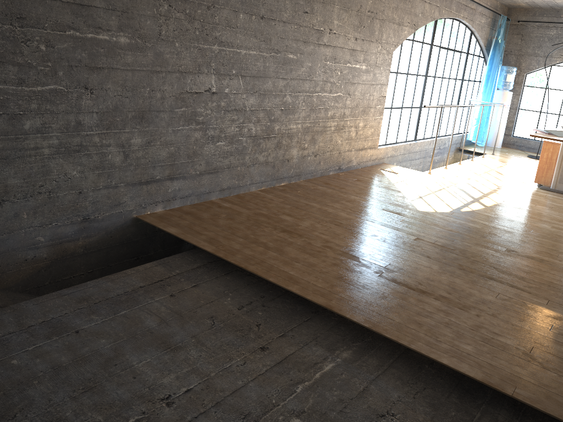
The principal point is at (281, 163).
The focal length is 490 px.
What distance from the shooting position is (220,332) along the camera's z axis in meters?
2.22

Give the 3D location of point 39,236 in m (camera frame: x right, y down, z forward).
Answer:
(-1.41, 0.42, 2.82)

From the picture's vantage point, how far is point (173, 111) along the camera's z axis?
3.38 m

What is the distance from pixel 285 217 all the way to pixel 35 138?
179 cm

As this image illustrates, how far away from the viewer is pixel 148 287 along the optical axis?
2547 millimetres

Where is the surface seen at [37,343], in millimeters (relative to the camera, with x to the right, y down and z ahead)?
(-1000, 738, 1990)

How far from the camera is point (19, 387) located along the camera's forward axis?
174 cm

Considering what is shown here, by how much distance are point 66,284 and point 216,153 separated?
1.41 metres

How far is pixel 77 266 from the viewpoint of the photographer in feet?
10.0

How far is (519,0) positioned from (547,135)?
444cm

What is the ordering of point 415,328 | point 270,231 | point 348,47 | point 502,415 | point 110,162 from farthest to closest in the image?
point 348,47
point 270,231
point 110,162
point 415,328
point 502,415

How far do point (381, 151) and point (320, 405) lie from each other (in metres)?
4.54

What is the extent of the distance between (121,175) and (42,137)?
1.94 ft

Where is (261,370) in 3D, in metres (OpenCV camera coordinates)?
(-0.08, 0.85, 1.99)

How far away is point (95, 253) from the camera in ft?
10.3

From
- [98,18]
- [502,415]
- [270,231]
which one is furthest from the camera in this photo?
[270,231]

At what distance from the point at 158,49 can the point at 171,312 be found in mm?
1708

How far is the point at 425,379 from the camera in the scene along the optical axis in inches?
80.7

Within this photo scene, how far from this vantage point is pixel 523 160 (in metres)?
7.77

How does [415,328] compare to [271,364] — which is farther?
[415,328]

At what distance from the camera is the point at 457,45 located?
30.9 metres

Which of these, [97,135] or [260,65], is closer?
[97,135]

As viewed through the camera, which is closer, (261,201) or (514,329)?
(514,329)
